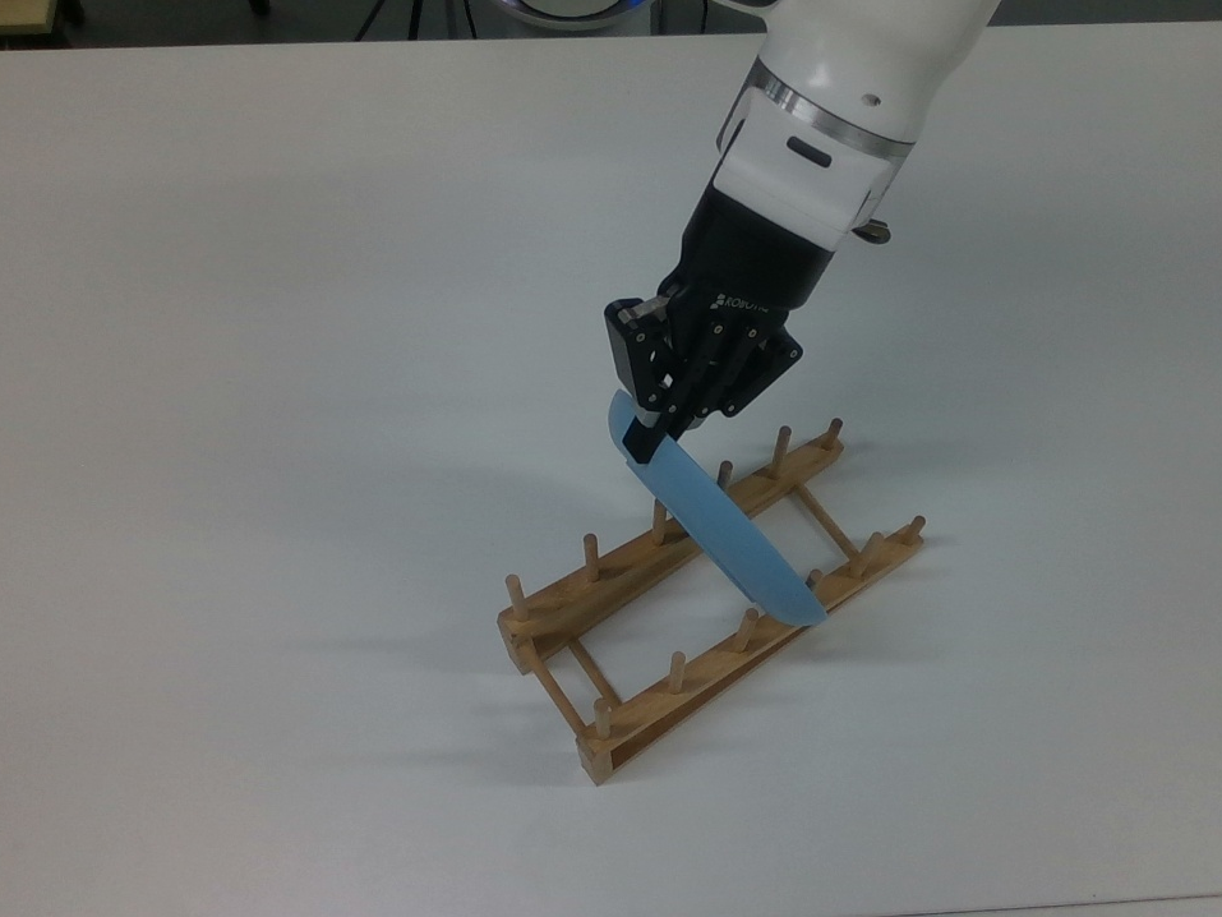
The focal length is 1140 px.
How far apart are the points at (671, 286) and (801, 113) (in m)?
0.115
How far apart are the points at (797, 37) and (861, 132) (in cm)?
5.2
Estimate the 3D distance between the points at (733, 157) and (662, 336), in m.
0.140
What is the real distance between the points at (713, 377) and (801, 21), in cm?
19.2
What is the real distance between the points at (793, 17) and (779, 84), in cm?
3.2
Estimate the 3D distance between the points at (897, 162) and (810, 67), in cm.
6.6
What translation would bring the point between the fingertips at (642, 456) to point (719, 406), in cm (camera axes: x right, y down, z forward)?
4.4, -2.8, -1.5
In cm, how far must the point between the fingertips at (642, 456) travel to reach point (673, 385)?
6.3
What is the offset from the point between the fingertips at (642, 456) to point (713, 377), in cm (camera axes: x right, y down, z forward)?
3.9, -4.4, -3.7
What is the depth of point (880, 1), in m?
0.491
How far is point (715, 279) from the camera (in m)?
0.569
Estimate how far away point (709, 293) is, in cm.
58.4
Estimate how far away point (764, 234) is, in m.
0.553
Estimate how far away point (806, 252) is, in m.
0.562
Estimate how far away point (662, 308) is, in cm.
58.5
